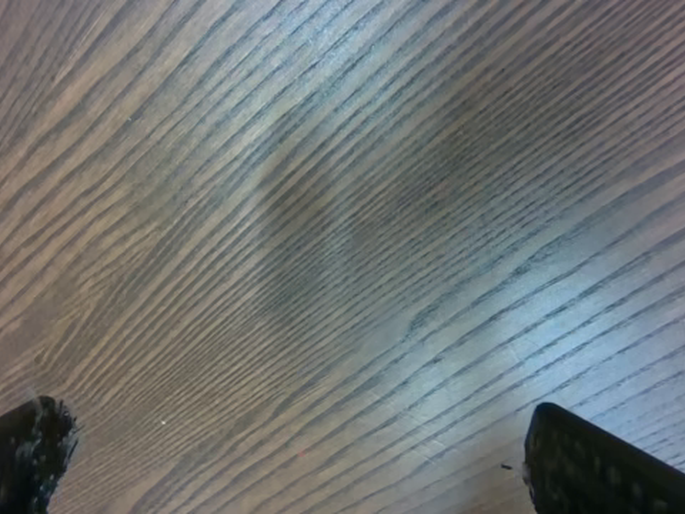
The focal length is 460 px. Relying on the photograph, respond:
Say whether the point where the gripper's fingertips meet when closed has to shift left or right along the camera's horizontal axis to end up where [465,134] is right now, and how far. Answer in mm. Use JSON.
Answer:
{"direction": "right", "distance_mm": 52}

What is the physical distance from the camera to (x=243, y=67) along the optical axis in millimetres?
167

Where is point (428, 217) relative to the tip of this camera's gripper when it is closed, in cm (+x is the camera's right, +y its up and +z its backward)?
(4.1, 5.0, -8.6)

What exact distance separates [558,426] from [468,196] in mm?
103

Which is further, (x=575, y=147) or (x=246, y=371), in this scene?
(x=246, y=371)

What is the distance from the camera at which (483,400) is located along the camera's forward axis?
0.210m

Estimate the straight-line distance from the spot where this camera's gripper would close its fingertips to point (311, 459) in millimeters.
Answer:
155

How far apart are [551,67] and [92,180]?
181mm

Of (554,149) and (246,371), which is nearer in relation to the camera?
(554,149)

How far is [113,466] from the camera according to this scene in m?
0.254

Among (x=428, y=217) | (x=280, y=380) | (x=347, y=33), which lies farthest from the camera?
(x=280, y=380)

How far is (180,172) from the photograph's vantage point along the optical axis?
0.603 feet

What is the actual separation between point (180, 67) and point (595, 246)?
168 mm

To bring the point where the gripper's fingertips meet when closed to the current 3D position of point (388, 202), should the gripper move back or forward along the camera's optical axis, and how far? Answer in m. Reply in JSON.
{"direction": "forward", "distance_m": 0.085}

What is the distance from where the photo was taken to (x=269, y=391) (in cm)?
22.1

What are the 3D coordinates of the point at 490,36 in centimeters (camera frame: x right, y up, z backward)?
(4.8, 7.3, -15.6)

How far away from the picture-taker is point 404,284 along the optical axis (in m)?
0.192

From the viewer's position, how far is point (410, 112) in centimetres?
16.7

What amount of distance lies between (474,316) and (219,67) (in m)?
0.139

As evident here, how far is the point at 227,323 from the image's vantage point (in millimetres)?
209

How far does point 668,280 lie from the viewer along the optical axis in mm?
181

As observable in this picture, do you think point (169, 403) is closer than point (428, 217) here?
No

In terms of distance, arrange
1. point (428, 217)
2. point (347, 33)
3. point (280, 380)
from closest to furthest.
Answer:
point (347, 33) < point (428, 217) < point (280, 380)

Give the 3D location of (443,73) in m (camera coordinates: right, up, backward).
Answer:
(0.034, 0.063, -0.161)

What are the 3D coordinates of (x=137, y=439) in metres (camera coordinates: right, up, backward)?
(-0.112, -0.099, -0.243)

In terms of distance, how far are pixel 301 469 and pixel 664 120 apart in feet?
0.703

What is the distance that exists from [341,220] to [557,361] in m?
0.107
